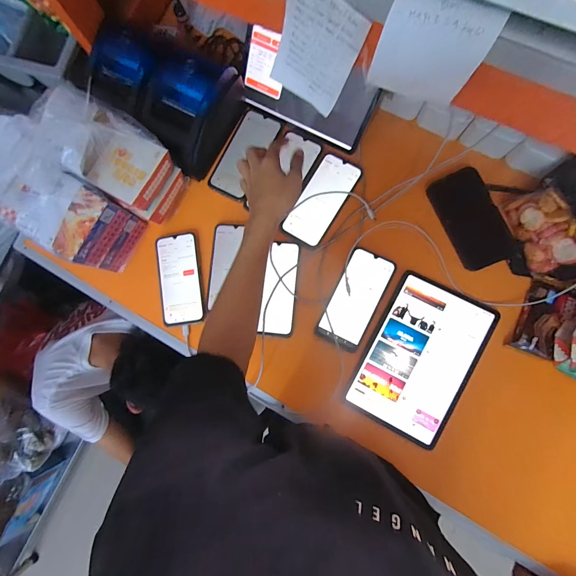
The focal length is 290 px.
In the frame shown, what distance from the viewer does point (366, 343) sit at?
50.4cm

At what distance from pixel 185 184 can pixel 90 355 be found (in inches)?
19.80

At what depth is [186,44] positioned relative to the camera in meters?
0.572

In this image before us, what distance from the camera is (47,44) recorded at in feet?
2.015

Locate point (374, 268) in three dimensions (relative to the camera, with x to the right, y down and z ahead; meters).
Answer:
(0.145, -0.031, 0.516)

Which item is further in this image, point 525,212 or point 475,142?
point 475,142

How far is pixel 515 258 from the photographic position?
0.513m

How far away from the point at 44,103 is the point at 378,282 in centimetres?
60.0

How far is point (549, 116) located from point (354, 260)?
11.31 inches

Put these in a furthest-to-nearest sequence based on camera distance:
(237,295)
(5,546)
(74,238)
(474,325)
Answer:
(5,546) > (474,325) > (74,238) > (237,295)

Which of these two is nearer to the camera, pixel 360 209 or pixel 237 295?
pixel 237 295

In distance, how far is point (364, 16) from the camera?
0.251 meters

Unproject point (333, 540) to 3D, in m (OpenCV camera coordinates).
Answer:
(0.029, 0.163, 0.186)

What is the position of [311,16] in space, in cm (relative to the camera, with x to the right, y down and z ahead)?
(1.9, -23.9, 27.2)

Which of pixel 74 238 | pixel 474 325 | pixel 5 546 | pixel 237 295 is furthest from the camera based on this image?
pixel 5 546

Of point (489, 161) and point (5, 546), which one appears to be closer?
point (489, 161)

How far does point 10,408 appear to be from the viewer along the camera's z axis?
3.121 ft

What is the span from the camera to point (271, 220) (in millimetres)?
411

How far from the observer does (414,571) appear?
0.185 metres

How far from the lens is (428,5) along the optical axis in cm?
22.9

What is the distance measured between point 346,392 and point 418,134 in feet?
1.527

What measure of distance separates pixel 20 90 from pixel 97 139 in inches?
16.66

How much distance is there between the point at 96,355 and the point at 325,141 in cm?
73.3
